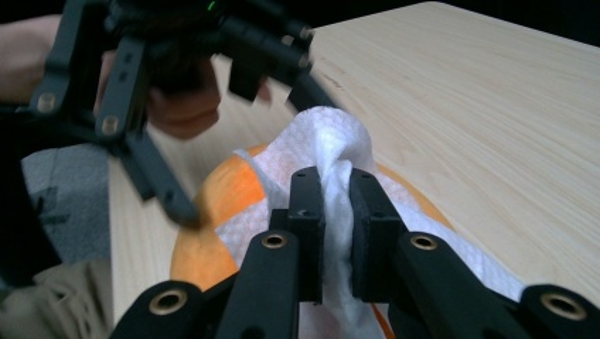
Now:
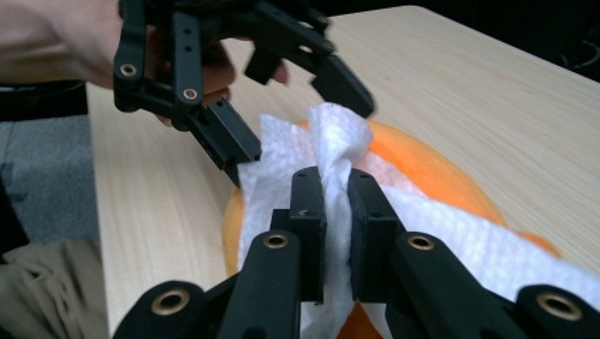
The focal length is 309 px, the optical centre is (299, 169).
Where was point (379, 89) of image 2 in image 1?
[398, 90]
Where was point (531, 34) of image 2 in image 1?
[568, 19]
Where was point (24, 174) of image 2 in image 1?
[67, 196]
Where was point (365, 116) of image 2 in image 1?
moved
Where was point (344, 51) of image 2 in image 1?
[358, 55]
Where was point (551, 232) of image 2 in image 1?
out of view
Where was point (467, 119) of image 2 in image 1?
[497, 113]
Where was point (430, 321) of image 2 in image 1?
on the gripper
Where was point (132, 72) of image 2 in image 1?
moved
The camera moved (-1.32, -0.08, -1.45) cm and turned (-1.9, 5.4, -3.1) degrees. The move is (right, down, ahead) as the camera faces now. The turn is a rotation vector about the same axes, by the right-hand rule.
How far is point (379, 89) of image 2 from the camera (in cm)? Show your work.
Same point in image 1: (398, 90)
Lens distortion: small
Without the rotation = (398, 90) rotated by (1.9, -5.4, 3.1) degrees = (372, 86)
Shift in x = 372 - 379 = -7 px, too small to triangulate
Depth by eye ≈ 37.8 cm
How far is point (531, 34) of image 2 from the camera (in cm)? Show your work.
Same point in image 1: (568, 19)
Lens distortion: small
Without the rotation = (568, 19) rotated by (1.9, -5.4, 3.1) degrees = (531, 31)
Shift in y = 31 - 34 = -3 px, too small to triangulate
Depth by eye ≈ 133.9 cm
